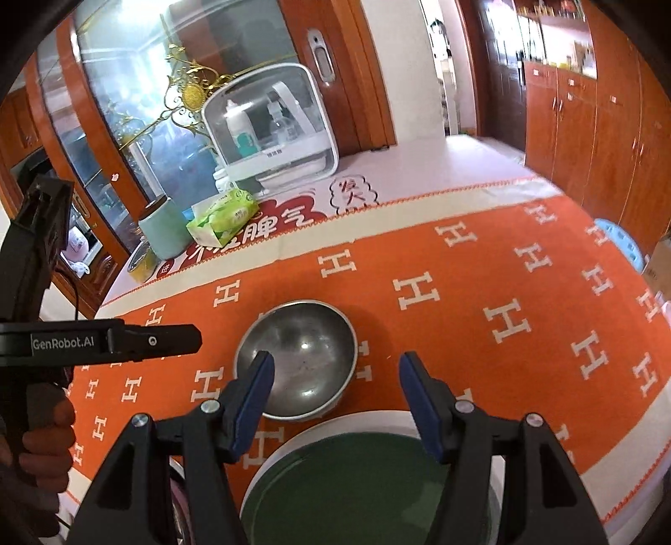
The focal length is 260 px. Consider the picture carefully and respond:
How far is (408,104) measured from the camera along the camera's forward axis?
54.0 centimetres

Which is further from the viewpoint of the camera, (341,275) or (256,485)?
(341,275)

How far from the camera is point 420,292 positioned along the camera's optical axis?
10.96 inches

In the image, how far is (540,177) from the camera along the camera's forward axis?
37.0 centimetres

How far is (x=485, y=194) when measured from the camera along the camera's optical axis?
14.61 inches

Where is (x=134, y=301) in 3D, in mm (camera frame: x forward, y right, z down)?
(448, -457, 28)

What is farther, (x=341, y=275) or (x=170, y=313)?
(x=170, y=313)

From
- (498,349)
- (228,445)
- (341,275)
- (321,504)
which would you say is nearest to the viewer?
(228,445)

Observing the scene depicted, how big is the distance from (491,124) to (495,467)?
11.644 feet

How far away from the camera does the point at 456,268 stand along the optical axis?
0.937 feet

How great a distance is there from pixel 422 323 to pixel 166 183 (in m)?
0.80

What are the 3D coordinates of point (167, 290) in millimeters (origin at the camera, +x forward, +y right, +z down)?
(428, -334, 3)

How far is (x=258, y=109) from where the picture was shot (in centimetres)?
44.6

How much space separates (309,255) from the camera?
0.37m

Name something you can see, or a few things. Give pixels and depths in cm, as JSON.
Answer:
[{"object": "pale green cylindrical canister", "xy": [164, 229], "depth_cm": 46.5}, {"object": "orange cloth-covered worktop", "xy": [482, 294], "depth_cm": 25.2}, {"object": "round stainless-steel bowl", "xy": [300, 361], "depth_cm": 22.2}, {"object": "green tissue pack", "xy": [222, 216], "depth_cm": 45.1}]

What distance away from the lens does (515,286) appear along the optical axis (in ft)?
0.80

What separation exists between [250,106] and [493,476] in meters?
0.70

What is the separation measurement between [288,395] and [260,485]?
0.08 m
